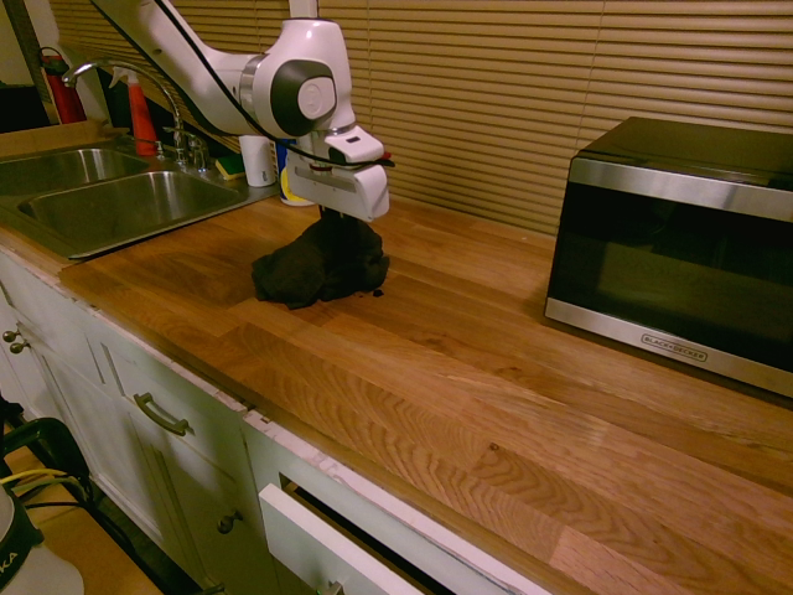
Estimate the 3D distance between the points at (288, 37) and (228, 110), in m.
0.11
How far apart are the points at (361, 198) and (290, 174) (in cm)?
16.6
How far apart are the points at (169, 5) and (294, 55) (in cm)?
13.5
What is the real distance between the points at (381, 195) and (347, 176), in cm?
5.3
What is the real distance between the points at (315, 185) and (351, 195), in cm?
8.3
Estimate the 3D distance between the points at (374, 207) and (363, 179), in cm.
4.4
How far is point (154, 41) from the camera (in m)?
0.52
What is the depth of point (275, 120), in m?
0.57
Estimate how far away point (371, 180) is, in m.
0.67
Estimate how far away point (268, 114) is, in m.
0.57
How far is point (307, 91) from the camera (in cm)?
57.2
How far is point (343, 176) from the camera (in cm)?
69.3
